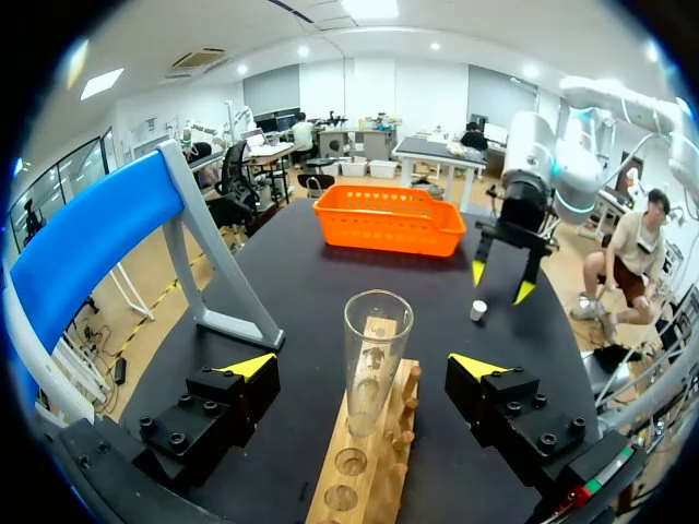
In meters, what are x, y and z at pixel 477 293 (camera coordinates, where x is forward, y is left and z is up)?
(0.365, -0.202, -0.035)

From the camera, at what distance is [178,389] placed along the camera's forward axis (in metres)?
0.215

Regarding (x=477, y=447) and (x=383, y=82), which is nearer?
(x=477, y=447)

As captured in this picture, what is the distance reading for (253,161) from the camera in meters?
1.576

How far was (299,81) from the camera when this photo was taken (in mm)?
3901

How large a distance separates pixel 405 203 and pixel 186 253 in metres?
0.455

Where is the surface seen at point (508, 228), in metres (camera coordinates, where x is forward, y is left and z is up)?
(0.299, -0.226, 0.068)

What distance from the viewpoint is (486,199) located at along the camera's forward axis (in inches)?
117.25

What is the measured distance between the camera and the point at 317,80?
12.412 ft

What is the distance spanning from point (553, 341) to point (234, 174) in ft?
5.749

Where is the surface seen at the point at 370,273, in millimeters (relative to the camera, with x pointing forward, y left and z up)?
(407, -18, -1)

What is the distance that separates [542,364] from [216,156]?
345.3 centimetres

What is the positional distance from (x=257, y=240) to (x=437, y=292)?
1.325ft

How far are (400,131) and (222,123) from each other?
4.164m

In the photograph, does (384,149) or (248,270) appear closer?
(248,270)

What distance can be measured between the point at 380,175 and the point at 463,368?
3.640m

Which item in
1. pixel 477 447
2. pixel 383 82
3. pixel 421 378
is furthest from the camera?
pixel 383 82

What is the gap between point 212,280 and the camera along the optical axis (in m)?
0.391

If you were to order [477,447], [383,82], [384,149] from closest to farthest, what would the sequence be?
[477,447]
[384,149]
[383,82]

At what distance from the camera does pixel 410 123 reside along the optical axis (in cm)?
407.9

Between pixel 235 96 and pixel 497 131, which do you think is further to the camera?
pixel 235 96

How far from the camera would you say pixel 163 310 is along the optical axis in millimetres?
1292

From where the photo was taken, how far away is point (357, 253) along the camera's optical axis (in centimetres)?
45.3
